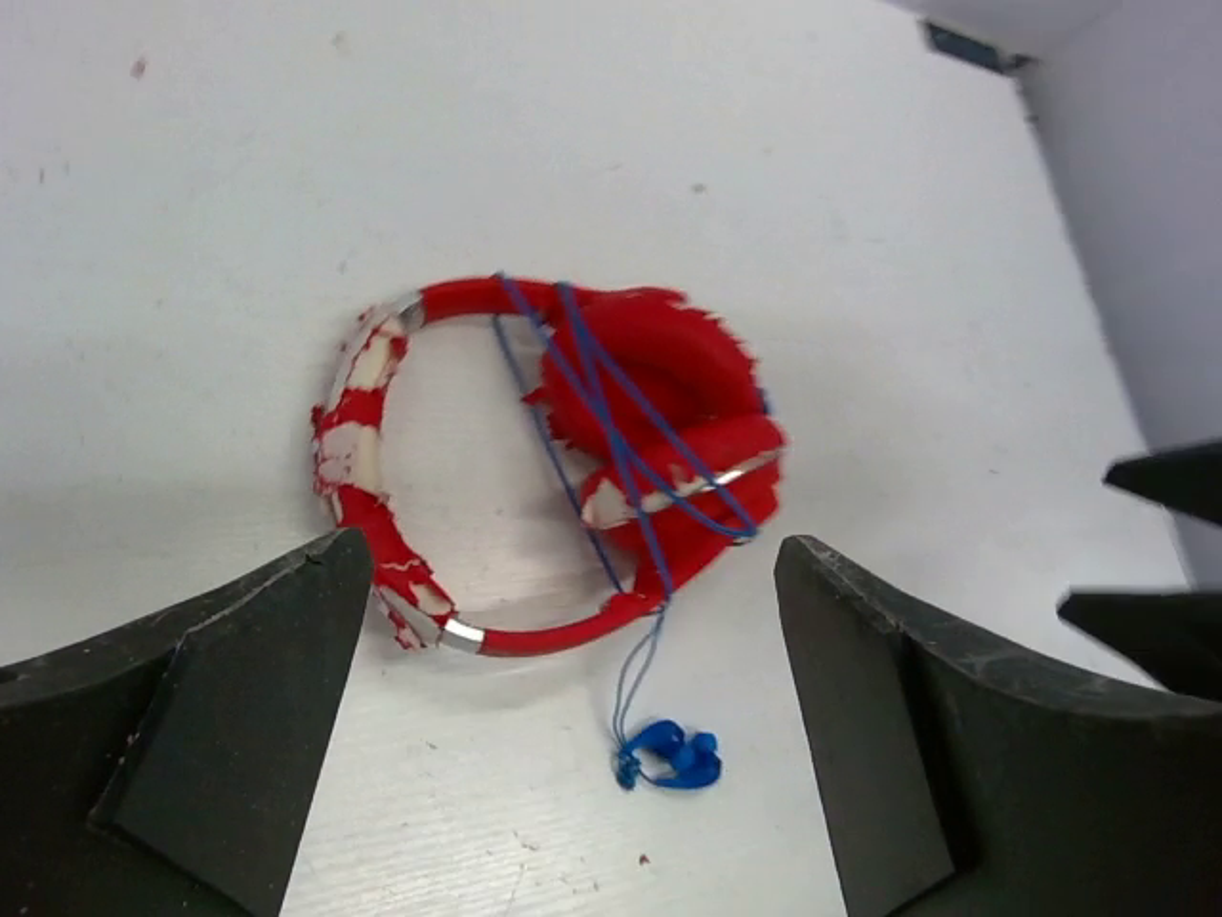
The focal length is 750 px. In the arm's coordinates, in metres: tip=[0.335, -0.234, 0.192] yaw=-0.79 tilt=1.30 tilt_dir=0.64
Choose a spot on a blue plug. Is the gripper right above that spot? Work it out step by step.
Blue plug: at (669, 759)
Spot straight below the gripper: (378, 653)
Gap right in the image ≈ 0.130 m
Gap up in the image ≈ -0.037 m
Image right, in the arm's axes = (cos(yaw), sin(yaw)) = (cos(-0.79), sin(-0.79)) = (0.704, -0.710)
Image up, in the arm's axes = (-sin(yaw), cos(yaw)) = (0.710, 0.704)
Move = gap right × image right + gap up × image up = 0.130 × (0.704, -0.710) + (-0.037) × (0.710, 0.704) = (0.065, -0.118) m
Target = tip + move = (0.335, -0.234) + (0.065, -0.118) = (0.400, -0.352) m
Distance to move = √(0.065² + (-0.118)²) = 0.135 m
Lined up (within 0.02 m)? 0.135 ≥ 0.02, so no
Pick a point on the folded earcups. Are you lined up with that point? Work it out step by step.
Folded earcups: at (669, 392)
Spot straight below the gripper: (378, 653)
Gap right in the image ≈ 0.093 m
Gap up in the image ≈ 0.105 m
Image right, in the arm's axes = (cos(yaw), sin(yaw)) = (cos(-0.79), sin(-0.79)) = (0.704, -0.710)
Image up, in the arm's axes = (-sin(yaw), cos(yaw)) = (0.710, 0.704)
Move = gap right × image right + gap up × image up = 0.093 × (0.704, -0.710) + 0.105 × (0.710, 0.704) = (0.140, 0.008) m
Target = tip + move = (0.335, -0.234) + (0.140, 0.008) = (0.475, -0.226) m
Distance to move = √(0.140² + 0.008²) = 0.140 m
Lined up (within 0.02 m)? 0.140 ≥ 0.02, so no
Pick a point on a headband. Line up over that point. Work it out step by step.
Headband: at (554, 631)
Spot straight below the gripper: (378, 653)
Gap right in the image ≈ 0.059 m
Gap up in the image ≈ 0.008 m
Image right, in the arm's axes = (cos(yaw), sin(yaw)) = (cos(-0.79), sin(-0.79)) = (0.704, -0.710)
Image up, in the arm's axes = (-sin(yaw), cos(yaw)) = (0.710, 0.704)
Move = gap right × image right + gap up × image up = 0.059 × (0.704, -0.710) + 0.008 × (0.710, 0.704) = (0.047, -0.036) m
Target = tip + move = (0.335, -0.234) + (0.047, -0.036) = (0.382, -0.270) m
Distance to move = √(0.047² + (-0.036)²) = 0.059 m
Lined up before moving (within 0.02 m)? 0.059 ≥ 0.02, so no
